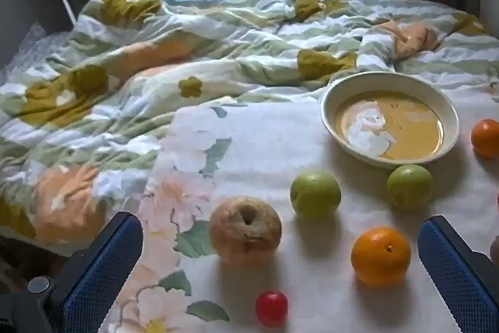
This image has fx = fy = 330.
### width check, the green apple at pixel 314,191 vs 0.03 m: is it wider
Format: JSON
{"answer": true}

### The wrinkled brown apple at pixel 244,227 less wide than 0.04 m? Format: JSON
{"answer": false}

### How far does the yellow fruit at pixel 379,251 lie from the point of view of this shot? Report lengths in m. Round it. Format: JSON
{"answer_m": 0.27}

